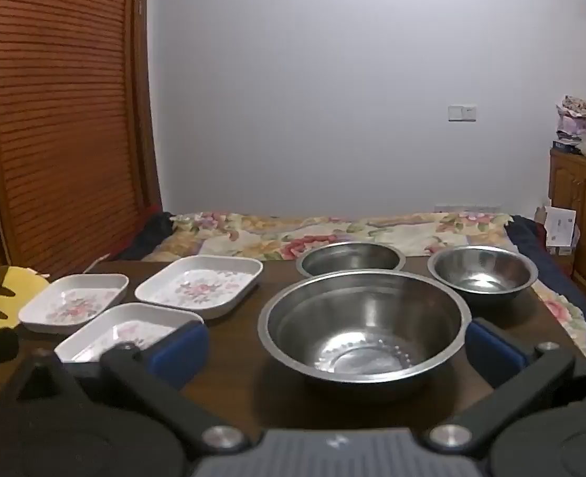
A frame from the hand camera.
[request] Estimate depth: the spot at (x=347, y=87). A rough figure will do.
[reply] Roughly 2.1 m from the viewpoint.
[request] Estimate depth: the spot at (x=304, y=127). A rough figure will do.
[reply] Roughly 2.2 m from the viewpoint.
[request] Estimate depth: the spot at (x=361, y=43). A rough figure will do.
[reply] Roughly 2.0 m from the viewpoint.
